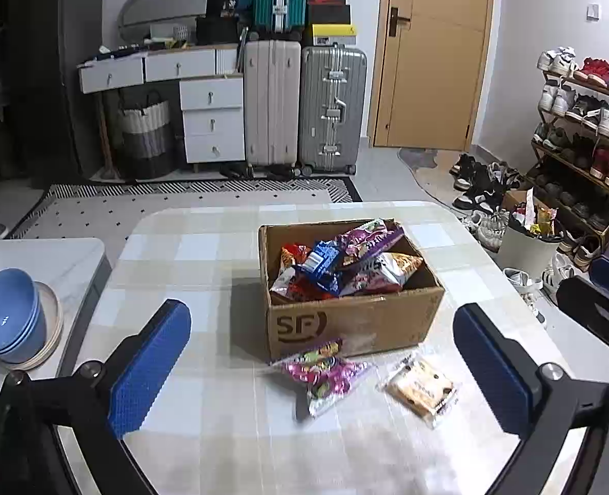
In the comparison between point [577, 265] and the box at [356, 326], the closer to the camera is the box at [356, 326].
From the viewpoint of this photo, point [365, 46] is 2.09 m away.
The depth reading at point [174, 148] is 2.08 m.
